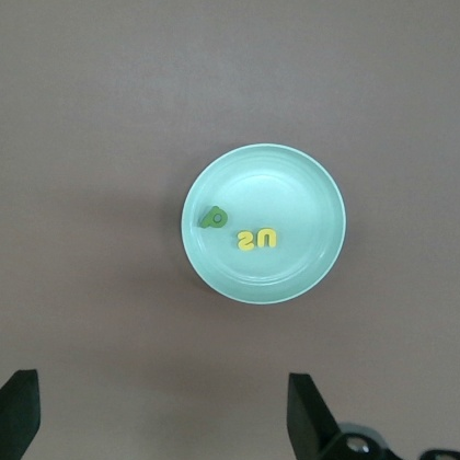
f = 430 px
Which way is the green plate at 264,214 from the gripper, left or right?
right
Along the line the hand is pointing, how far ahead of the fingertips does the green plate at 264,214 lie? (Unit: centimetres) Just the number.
37.1
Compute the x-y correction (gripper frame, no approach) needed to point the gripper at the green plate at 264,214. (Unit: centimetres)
right by 10.0 and up by 3.6
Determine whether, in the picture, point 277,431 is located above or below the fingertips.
below
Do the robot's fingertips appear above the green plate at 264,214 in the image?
no
